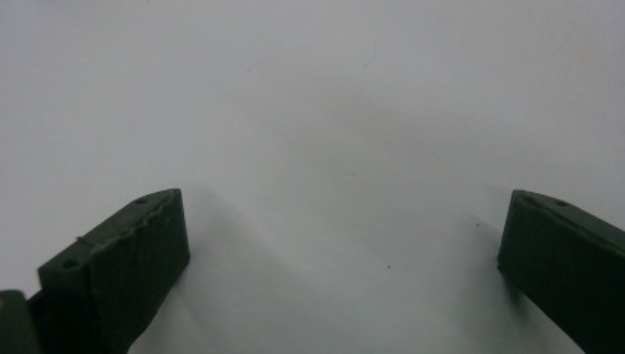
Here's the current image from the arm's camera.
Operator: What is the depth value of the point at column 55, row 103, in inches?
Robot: 4.8 in.
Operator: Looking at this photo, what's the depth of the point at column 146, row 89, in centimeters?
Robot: 12.4 cm.
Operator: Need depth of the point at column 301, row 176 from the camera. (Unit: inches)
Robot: 4.2 in.
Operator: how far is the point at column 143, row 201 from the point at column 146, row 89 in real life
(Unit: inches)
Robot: 2.9 in.
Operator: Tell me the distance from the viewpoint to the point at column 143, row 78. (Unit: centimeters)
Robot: 12.6 cm.
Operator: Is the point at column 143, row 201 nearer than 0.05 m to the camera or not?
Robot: No.
